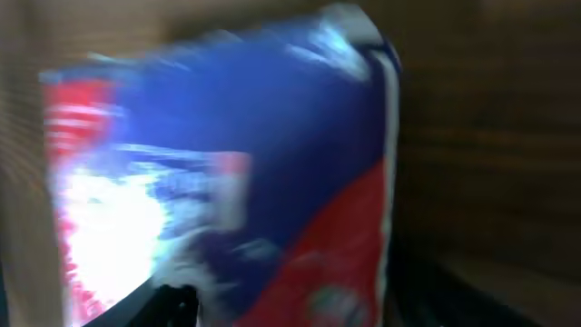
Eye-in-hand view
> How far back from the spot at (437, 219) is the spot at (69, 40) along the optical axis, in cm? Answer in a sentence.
The additional distance from the camera to the spot at (69, 40), beyond the spot at (437, 219), is 12.9 centimetres.
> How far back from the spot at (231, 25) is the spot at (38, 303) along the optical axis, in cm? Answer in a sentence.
The additional distance from the camera to the spot at (38, 303), beyond the spot at (231, 25), is 19.6 centimetres.
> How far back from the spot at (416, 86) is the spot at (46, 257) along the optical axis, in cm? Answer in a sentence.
The additional distance from the camera to the spot at (46, 257), beyond the spot at (416, 86), is 20.7 centimetres.
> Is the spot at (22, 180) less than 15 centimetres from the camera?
no
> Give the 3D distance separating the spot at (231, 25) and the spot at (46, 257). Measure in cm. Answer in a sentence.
The real-world distance between the spot at (231, 25) and the spot at (46, 257) is approximately 32.3 centimetres.
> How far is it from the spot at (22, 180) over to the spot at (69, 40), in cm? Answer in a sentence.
Between the spot at (22, 180) and the spot at (69, 40), the distance is 19.0 centimetres.
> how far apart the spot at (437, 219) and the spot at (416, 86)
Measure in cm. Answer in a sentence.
The spot at (416, 86) lies at a distance from the spot at (437, 219) of about 4.4 centimetres.
